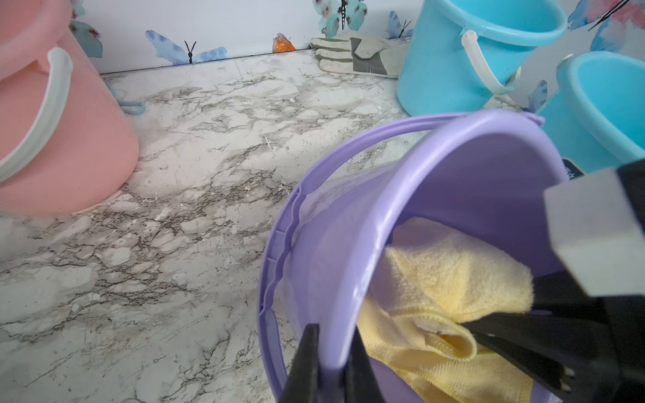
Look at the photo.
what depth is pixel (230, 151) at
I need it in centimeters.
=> 36.3 centimeters
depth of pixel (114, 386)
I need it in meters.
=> 0.222 meters
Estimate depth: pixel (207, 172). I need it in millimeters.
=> 341 millimeters
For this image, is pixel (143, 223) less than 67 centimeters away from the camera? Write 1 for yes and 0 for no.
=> 1
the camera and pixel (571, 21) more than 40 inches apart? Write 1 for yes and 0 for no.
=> 0
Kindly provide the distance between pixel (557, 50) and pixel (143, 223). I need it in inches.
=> 33.2 inches
